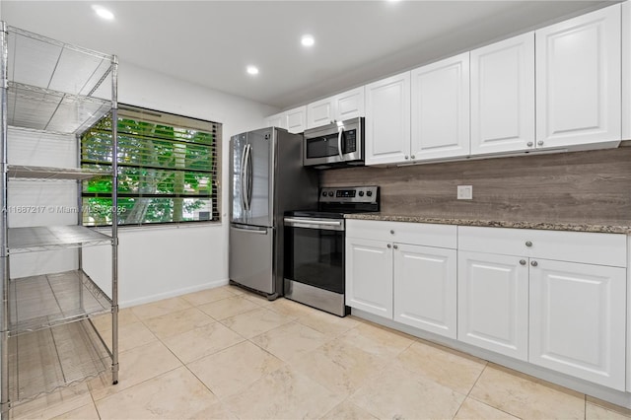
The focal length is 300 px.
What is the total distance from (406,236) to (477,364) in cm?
92

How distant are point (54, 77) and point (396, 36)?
270 centimetres

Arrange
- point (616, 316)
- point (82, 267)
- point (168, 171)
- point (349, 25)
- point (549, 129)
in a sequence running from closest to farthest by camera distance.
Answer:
point (616, 316)
point (549, 129)
point (349, 25)
point (82, 267)
point (168, 171)

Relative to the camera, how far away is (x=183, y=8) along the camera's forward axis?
6.51 ft

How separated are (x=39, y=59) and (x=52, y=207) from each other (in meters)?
1.12

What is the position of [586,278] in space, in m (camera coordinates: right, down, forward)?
(1.39, 0.35, 1.53)

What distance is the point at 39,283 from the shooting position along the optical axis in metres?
2.22

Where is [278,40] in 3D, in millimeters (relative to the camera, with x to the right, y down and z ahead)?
(-297, -1358, 2385)

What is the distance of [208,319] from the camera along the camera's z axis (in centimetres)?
257

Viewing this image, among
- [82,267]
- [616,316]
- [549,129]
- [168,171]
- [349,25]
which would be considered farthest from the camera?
[168,171]

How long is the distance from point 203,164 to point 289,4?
2.03 meters

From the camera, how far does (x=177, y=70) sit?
294 centimetres

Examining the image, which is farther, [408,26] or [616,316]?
[408,26]

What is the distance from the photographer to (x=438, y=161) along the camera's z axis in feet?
8.00

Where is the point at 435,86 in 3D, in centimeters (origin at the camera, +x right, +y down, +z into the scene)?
(91, -94, 226)

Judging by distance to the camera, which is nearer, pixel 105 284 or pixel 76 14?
pixel 76 14

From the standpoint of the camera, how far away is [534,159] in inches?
84.0

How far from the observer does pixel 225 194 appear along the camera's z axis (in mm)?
3551

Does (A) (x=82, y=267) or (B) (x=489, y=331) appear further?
(A) (x=82, y=267)

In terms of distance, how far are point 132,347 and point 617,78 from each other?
3380 millimetres

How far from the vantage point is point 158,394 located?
62.1 inches

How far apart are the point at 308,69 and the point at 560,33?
1934 millimetres

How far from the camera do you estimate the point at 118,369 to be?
1778 millimetres
